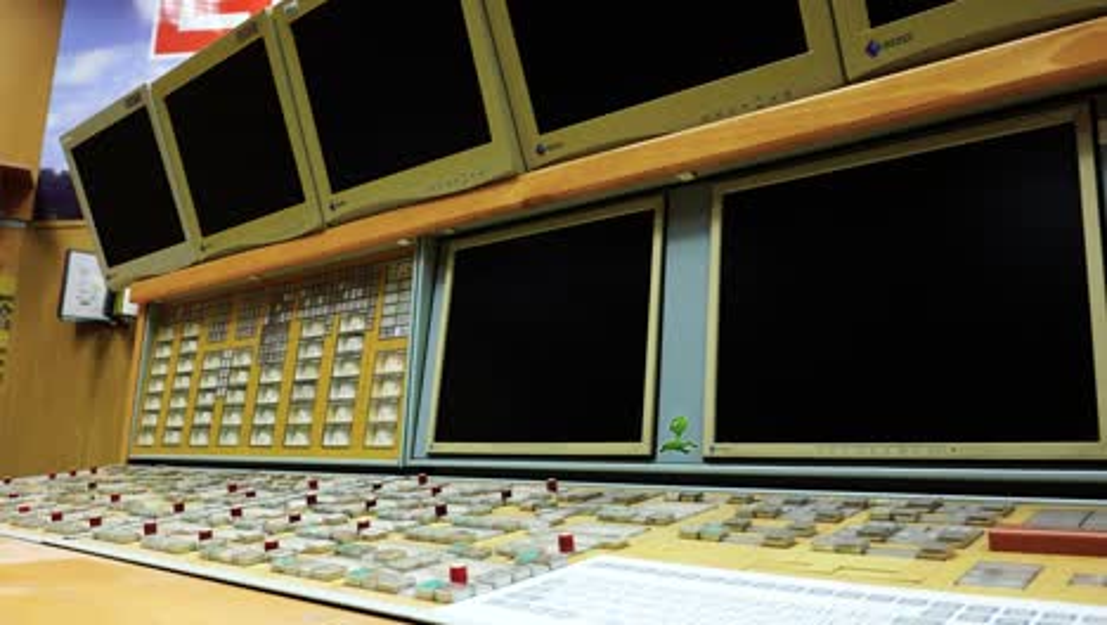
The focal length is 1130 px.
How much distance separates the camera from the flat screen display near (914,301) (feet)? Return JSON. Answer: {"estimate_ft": 4.1}
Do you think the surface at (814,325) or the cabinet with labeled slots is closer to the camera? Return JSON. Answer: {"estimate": "surface at (814,325)"}
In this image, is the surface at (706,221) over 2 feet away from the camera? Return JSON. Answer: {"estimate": true}
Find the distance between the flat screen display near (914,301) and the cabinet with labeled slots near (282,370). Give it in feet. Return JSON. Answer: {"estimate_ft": 3.5}
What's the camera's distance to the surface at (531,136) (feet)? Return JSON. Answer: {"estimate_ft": 5.2}
